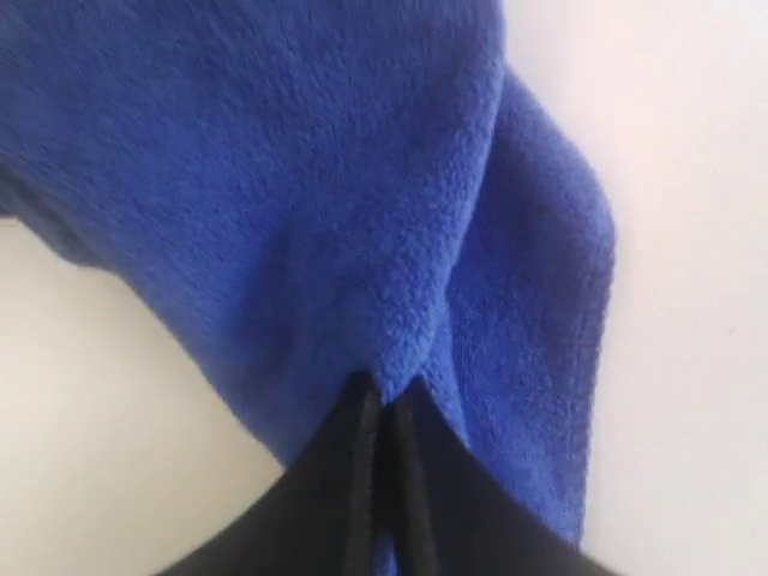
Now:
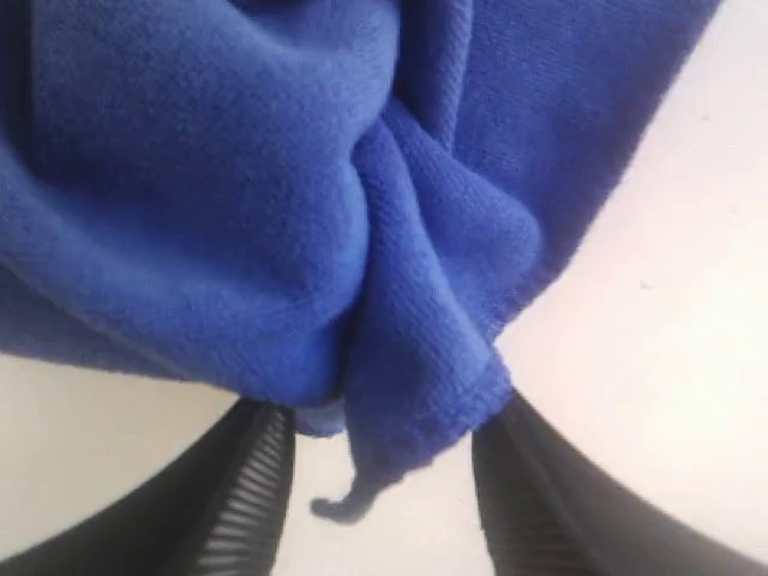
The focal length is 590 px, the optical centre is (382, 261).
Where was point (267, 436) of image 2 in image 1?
on the gripper
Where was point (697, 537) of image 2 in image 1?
on the gripper
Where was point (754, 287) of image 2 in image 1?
out of view
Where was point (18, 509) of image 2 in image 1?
out of view
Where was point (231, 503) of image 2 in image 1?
on the gripper
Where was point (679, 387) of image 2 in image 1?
out of view
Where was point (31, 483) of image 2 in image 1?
out of view
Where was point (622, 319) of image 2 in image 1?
out of view
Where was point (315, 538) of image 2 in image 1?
out of view
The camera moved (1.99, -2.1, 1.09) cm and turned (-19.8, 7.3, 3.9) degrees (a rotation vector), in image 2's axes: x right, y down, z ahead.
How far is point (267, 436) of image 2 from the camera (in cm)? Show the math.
Same point in image 1: it moves with the camera, so can't triangulate
Estimated depth ≈ 9.4 cm
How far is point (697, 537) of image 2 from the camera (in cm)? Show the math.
Same point in image 1: it moves with the camera, so can't triangulate
Estimated depth ≈ 6.8 cm
